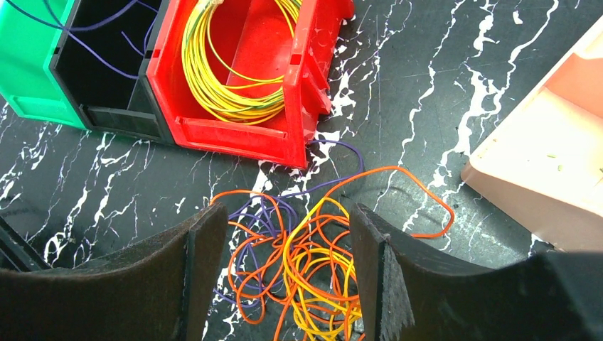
Pixel <412, 313> or pixel <423, 171>, farther from camera? -> pixel <423, 171>
So how far away from us is pixel <329, 62> in this picture, in mm? -> 253 mm
If I drew a straight line from pixel <299, 172> to pixel <423, 171>, how long would it be, in mm? -> 96 mm
Please compute the straight-line distance between pixel <329, 62> and pixel <20, 38>. Measure in mm. -> 344 mm
